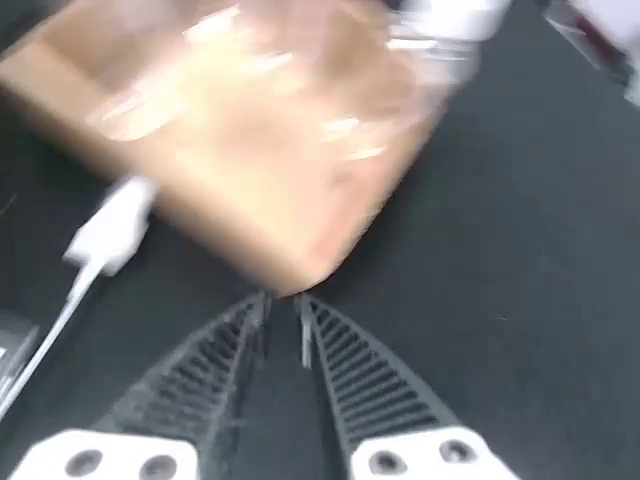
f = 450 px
Give me the depth of the point at x=339, y=273.

~10.7in.

Of the two, the point at x=508, y=92 and the point at x=76, y=287, which one is farther back?

The point at x=508, y=92.

distance from camera to the point at x=47, y=253?

~8.3in.

What depth does the camera see the point at x=20, y=284 at?

~8.1in.

how far apart the point at x=76, y=287 and the point at x=47, y=253

~0.8in.

